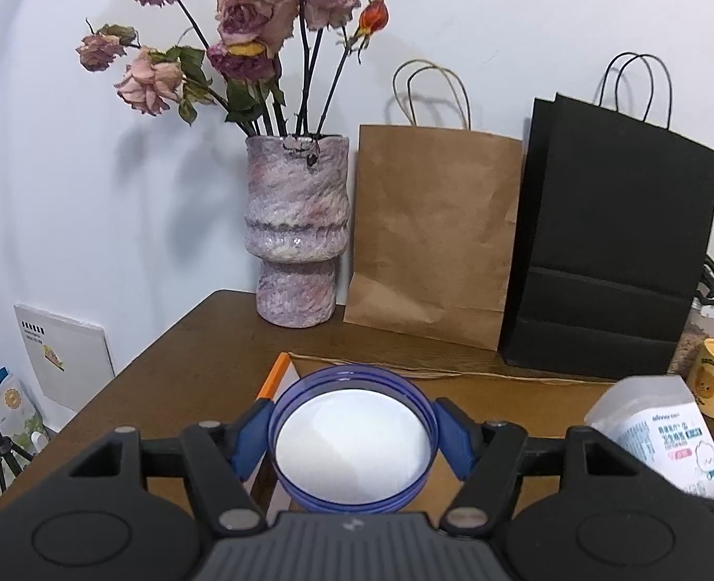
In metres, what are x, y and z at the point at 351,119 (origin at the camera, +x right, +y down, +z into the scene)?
(-0.008, -0.239, 0.507)

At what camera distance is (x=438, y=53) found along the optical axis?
0.449 metres

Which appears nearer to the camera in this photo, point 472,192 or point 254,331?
point 472,192

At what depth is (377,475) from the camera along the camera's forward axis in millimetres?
126

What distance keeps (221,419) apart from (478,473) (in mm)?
320

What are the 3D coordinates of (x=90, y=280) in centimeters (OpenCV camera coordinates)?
(-58.7, -2.9, 71.5)

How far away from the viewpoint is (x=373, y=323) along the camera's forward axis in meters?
0.526

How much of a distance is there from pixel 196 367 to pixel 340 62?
42.8 cm

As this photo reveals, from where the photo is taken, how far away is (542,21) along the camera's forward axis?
1.299 ft

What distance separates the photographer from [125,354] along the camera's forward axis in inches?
30.39

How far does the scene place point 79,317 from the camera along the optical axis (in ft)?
2.509

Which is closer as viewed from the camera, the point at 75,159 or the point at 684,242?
the point at 684,242

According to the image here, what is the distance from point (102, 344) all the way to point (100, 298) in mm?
121

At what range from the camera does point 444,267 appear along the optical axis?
484mm

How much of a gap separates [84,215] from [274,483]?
2.360ft

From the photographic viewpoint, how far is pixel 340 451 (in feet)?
0.433

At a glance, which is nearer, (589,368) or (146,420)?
(146,420)

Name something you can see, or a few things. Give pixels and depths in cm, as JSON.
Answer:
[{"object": "brown table", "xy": [192, 359], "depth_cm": 42.7}, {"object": "brown paper bag", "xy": [436, 234], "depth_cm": 47.7}, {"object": "black paper bag", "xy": [614, 244], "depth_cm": 39.0}, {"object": "round blue-rimmed jar", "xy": [353, 445], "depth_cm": 13.4}]
